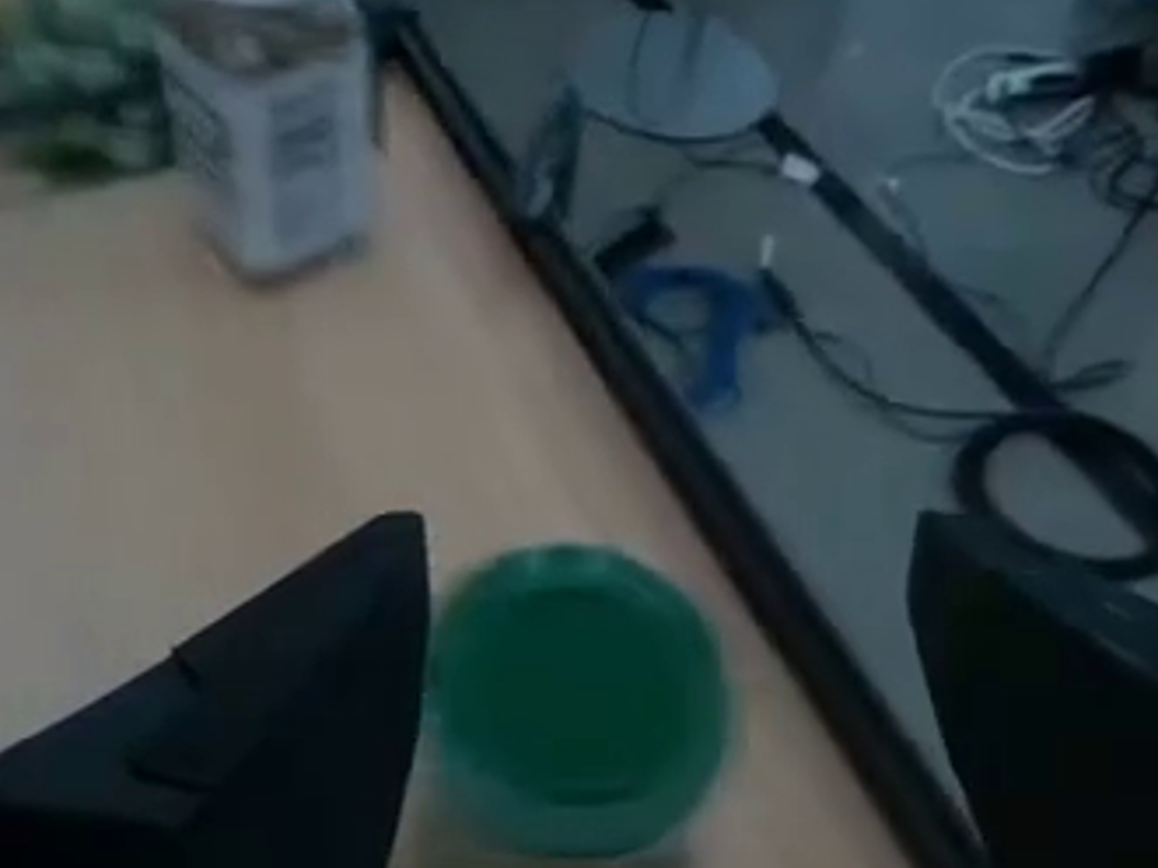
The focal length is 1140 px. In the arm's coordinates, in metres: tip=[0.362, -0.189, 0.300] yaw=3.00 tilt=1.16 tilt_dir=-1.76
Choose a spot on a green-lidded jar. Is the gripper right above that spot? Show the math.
Green-lidded jar: at (579, 698)
Spot straight below the gripper: (607, 771)
Gap right in the image ≈ -0.003 m
Gap up in the image ≈ 0.009 m
Image right, in the arm's axes = (cos(yaw), sin(yaw)) = (cos(3.00), sin(3.00)) = (-0.990, 0.141)
Image up, in the arm's axes = (-sin(yaw), cos(yaw)) = (-0.141, -0.990)
Move = gap right × image right + gap up × image up = -0.003 × (-0.990, 0.141) + 0.009 × (-0.141, -0.990) = (0.002, -0.009) m
Target = tip + move = (0.362, -0.189) + (0.002, -0.009) = (0.364, -0.198) m
Length of the move = √(0.002² + (-0.009)²) = 0.009 m
Lined up (within 0.02 m)? 0.009 < 0.02, so yes
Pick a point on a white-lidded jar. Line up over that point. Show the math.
White-lidded jar: at (260, 29)
Spot straight below the gripper: (607, 771)
Gap right in the image ≈ -0.078 m
Gap up in the image ≈ 0.188 m
Image right, in the arm's axes = (cos(yaw), sin(yaw)) = (cos(3.00), sin(3.00)) = (-0.990, 0.141)
Image up, in the arm's axes = (-sin(yaw), cos(yaw)) = (-0.141, -0.990)
Move = gap right × image right + gap up × image up = -0.078 × (-0.990, 0.141) + 0.188 × (-0.141, -0.990) = (0.051, -0.197) m
Target = tip + move = (0.362, -0.189) + (0.051, -0.197) = (0.413, -0.386) m
Length of the move = √(0.051² + (-0.197)²) = 0.203 m
Lined up before the move (within 0.02 m)? 0.203 ≥ 0.02, so no
